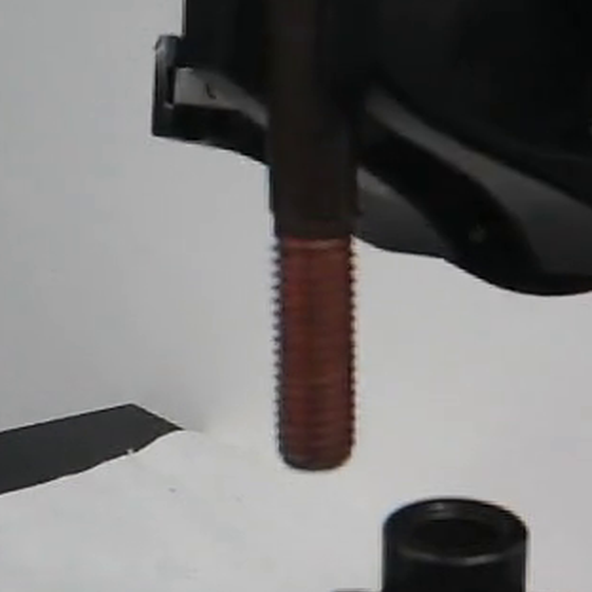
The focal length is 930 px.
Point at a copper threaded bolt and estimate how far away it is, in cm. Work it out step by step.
Position in the image: (312, 266)
Edge pixels: (315, 240), (315, 469)
Size in the image = 469 - 240 = 229 px
True size ≈ 2.6 cm
Depth = focal length × true size / size in the image = 930 × 2.6 / 229 = 10.6 cm
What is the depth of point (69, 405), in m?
0.884
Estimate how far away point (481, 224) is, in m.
0.161
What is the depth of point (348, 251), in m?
0.105
